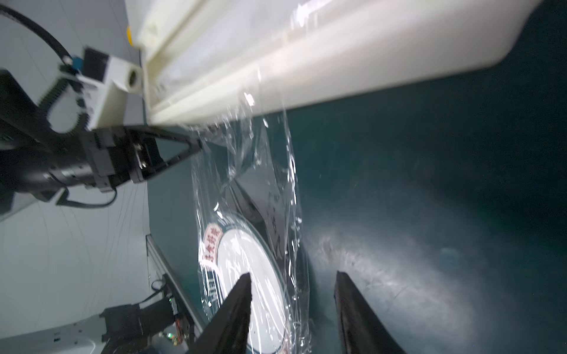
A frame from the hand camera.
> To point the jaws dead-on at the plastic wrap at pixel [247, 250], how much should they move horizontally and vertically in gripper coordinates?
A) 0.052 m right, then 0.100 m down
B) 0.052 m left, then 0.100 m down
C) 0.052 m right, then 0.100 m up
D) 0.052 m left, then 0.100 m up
B
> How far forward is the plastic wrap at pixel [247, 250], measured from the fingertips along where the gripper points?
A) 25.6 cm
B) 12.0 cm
B
